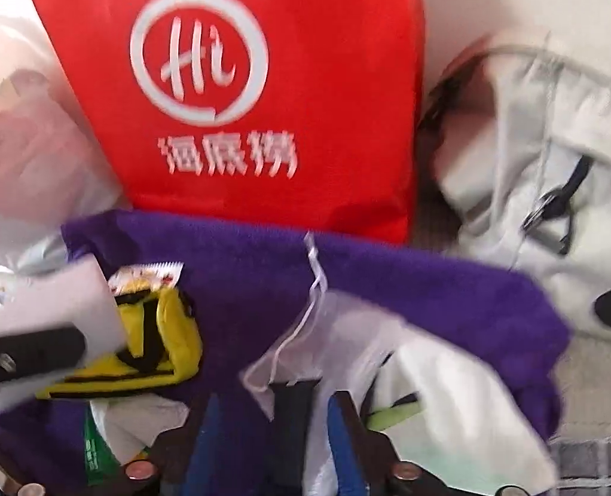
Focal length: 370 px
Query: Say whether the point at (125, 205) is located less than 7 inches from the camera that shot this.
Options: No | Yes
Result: No
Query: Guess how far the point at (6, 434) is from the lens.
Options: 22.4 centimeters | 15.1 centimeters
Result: 15.1 centimeters
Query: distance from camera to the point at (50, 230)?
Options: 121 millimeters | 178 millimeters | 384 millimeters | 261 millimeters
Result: 261 millimeters
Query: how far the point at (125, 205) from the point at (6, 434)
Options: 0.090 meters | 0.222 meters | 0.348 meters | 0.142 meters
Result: 0.222 meters
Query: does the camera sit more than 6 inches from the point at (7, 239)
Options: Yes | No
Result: Yes
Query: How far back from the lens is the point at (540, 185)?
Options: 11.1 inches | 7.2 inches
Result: 7.2 inches
